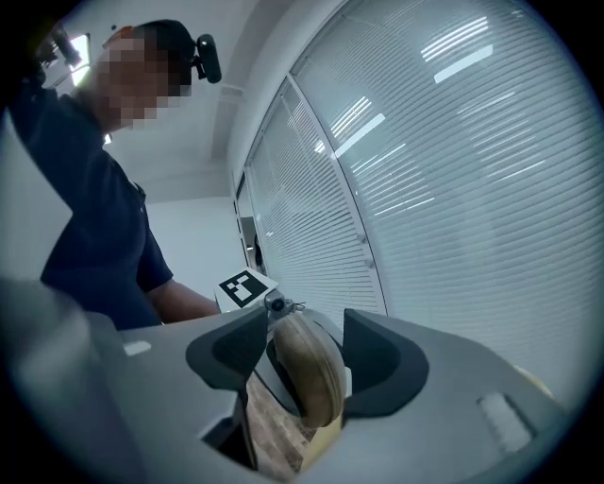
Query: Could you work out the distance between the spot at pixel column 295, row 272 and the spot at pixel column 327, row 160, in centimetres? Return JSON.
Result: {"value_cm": 73}
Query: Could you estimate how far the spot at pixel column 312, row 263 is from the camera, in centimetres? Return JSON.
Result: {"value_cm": 82}
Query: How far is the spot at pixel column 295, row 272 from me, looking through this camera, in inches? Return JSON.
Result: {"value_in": 39}
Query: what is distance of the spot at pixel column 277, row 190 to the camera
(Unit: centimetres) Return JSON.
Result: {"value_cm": 103}
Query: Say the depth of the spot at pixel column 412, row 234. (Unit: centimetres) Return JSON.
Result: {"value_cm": 38}
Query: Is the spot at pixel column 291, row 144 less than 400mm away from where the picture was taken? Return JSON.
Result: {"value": false}
